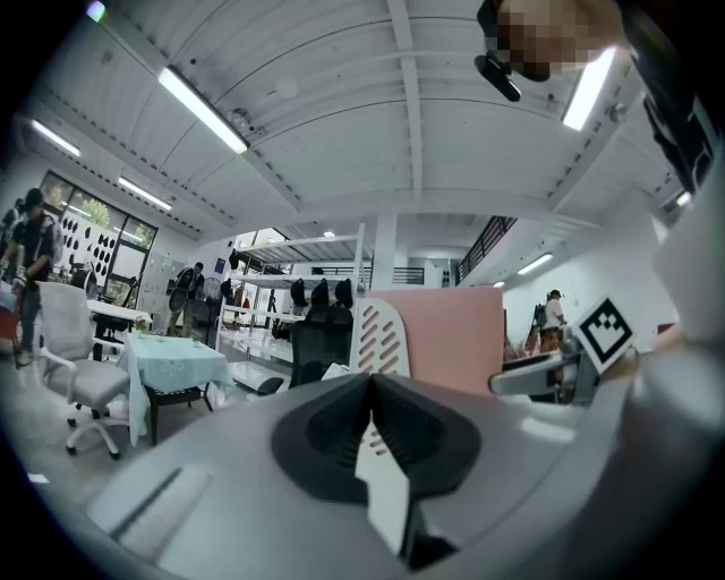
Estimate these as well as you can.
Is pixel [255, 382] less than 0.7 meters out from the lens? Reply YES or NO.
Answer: NO
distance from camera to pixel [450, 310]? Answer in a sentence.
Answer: Its depth is about 0.24 meters.
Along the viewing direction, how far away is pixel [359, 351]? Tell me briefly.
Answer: Depth: 0.31 meters.
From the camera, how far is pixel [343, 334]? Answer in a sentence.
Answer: The depth is 1.19 meters.
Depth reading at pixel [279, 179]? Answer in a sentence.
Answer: The camera is 2.04 meters from pixel [279, 179].
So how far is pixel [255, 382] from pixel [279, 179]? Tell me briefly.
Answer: Approximately 2.74 meters.
